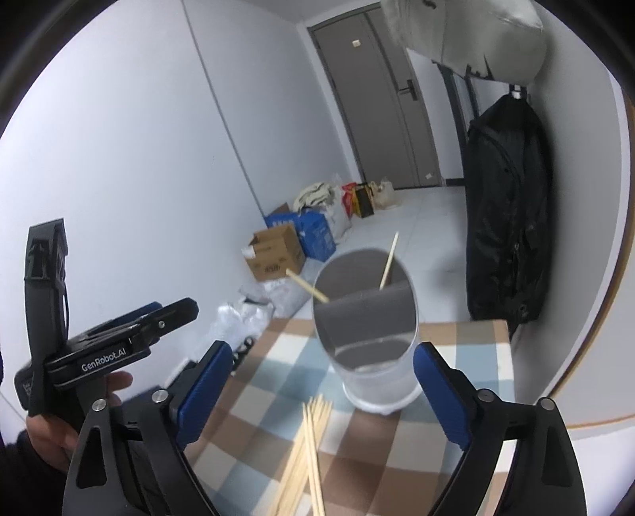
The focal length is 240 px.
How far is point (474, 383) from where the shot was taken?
254 mm

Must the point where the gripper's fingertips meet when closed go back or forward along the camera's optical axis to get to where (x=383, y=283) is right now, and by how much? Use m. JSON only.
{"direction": "forward", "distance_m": 0.137}

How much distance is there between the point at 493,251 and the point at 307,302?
1.005 m

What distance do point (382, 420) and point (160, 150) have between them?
1.270 meters

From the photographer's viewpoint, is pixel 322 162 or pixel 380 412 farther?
pixel 322 162

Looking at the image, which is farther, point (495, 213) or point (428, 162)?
point (428, 162)

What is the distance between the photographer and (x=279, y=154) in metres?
1.544

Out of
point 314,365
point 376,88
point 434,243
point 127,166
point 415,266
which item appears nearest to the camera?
point 314,365

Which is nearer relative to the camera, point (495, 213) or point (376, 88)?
point (495, 213)

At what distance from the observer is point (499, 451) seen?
0.043 meters

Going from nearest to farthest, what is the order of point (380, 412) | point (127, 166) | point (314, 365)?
point (380, 412)
point (314, 365)
point (127, 166)

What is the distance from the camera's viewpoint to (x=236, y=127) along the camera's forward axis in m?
1.203

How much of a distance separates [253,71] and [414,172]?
1.758 meters

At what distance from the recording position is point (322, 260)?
4.935 ft

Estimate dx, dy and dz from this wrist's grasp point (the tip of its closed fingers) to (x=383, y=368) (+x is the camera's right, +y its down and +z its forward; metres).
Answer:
(0.056, 0.052, 0.089)

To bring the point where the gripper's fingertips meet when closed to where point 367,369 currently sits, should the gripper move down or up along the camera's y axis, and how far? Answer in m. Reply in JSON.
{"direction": "down", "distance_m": 0.062}

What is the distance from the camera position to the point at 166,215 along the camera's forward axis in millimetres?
915

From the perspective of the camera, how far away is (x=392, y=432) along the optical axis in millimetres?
246

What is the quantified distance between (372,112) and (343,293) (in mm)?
2402

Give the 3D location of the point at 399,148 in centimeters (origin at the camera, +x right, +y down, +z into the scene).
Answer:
(74.1, -126.8, 211.5)

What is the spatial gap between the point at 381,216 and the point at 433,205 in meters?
0.452

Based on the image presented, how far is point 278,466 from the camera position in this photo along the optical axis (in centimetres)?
24.2

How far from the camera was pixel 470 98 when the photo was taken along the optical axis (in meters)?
1.335

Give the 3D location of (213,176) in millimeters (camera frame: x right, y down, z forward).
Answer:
(-583, -520, 1116)

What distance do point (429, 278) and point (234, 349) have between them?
0.936 meters

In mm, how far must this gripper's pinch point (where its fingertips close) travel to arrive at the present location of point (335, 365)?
122

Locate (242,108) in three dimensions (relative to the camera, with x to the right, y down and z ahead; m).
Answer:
(-0.514, -1.050, 1.215)
